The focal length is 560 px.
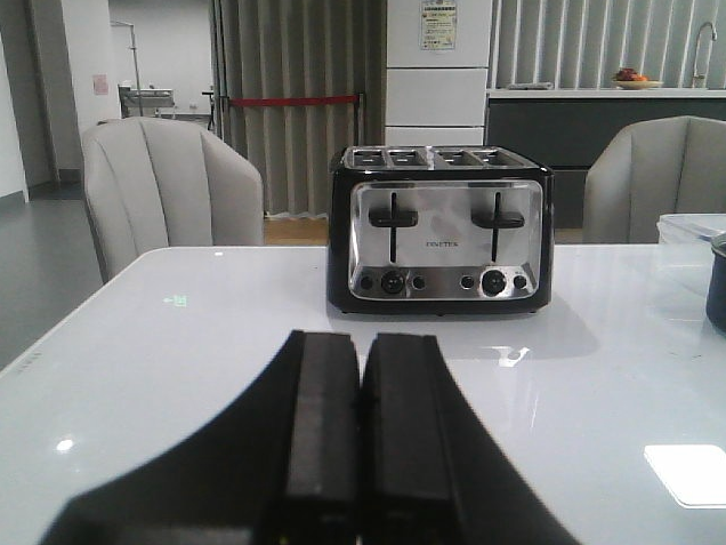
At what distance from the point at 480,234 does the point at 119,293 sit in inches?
18.86

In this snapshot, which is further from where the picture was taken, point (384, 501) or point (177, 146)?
point (177, 146)

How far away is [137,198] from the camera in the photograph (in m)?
1.540

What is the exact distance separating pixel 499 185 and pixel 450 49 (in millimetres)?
3059

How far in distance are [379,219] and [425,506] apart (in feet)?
1.781

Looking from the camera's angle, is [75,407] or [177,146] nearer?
[75,407]

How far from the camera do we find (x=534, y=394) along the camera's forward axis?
19.96 inches

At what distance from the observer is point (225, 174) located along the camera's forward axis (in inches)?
65.18

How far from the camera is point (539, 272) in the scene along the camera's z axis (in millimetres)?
643

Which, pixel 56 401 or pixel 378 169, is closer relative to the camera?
pixel 56 401

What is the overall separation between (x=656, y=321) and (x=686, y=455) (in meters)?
0.261

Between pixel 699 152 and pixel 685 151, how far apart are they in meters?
0.039

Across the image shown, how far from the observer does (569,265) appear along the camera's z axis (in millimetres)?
849

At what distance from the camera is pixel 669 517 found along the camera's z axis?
1.208ft

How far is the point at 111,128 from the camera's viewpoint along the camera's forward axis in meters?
1.473

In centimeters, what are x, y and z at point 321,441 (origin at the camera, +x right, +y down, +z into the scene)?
(-0.6, 2.5, 8.3)

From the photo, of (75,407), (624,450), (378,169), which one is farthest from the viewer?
(378,169)

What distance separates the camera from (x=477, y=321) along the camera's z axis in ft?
2.158

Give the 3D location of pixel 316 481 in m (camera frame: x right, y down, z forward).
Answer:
(-0.006, 0.027, 0.075)

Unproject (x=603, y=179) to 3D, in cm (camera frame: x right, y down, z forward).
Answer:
(72.0, -27.8, 167.6)

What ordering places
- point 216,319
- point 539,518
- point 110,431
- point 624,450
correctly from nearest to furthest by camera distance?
point 539,518, point 624,450, point 110,431, point 216,319

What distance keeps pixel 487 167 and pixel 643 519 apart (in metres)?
0.373

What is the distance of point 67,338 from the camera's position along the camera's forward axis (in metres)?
0.624
